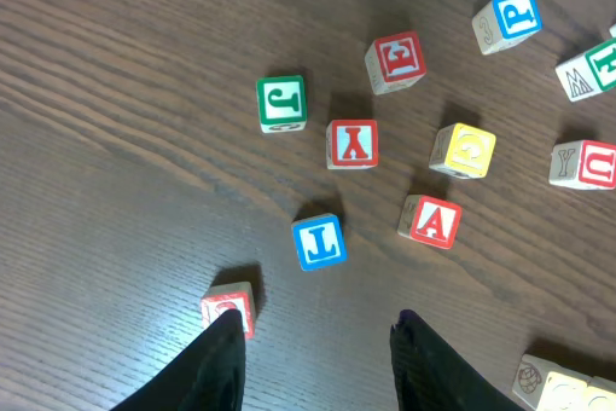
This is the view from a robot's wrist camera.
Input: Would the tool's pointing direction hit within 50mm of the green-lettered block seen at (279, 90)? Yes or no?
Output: Yes
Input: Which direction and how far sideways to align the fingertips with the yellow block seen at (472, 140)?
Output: Right 105mm
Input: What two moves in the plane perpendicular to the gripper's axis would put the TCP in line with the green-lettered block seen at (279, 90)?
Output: Left 23mm; up 21mm
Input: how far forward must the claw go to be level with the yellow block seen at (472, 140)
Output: Around 179mm
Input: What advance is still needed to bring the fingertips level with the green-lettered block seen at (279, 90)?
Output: Around 183mm
